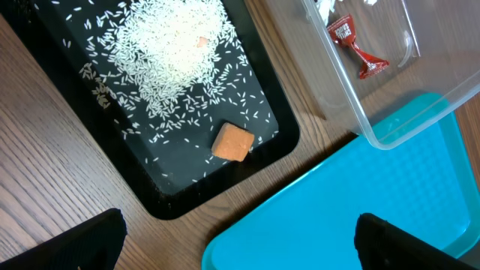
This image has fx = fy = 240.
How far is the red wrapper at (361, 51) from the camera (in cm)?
29.6
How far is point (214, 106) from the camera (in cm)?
28.2
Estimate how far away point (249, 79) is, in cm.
28.4
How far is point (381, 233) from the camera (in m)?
0.079
